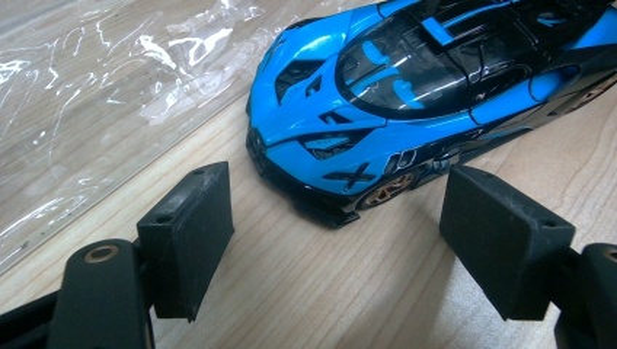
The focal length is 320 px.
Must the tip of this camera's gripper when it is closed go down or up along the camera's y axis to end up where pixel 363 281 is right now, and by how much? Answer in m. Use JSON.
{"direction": "down", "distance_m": 0.026}

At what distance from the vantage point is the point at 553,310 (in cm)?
8.4

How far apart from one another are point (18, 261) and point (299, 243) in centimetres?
9.1

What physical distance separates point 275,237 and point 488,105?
80 mm

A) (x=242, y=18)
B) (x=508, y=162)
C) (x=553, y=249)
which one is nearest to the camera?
(x=553, y=249)

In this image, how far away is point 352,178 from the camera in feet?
0.317

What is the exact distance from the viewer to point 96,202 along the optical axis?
0.361 feet

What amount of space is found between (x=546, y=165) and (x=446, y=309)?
0.068 m

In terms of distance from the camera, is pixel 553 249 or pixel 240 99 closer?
pixel 553 249

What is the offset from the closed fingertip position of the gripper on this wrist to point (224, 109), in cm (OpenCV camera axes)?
(-4.3, -3.4, 1.3)

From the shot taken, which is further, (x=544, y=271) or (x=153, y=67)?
(x=153, y=67)

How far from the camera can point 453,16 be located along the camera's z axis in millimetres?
106

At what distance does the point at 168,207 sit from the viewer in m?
0.066

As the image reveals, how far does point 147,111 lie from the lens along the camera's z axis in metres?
0.126

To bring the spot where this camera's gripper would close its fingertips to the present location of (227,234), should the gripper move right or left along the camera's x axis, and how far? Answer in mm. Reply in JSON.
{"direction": "left", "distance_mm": 34}

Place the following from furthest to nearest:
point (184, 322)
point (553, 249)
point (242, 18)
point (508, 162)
1. point (242, 18)
2. point (508, 162)
3. point (184, 322)
4. point (553, 249)

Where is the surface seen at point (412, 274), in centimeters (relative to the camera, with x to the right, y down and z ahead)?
(3.3, 3.2, 10.0)

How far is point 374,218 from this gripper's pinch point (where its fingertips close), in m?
0.016

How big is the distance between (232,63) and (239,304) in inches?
3.87

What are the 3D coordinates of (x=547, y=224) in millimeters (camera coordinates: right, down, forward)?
(47, 10, 61)

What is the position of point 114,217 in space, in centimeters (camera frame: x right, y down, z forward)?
(-6.7, 1.5, 10.8)

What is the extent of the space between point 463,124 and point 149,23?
0.144 metres

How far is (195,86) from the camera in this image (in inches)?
5.19

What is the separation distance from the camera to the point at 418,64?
0.101 metres

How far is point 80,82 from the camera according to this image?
0.133 meters

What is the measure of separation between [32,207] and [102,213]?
0.025 metres

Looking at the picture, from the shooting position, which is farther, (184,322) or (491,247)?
(184,322)
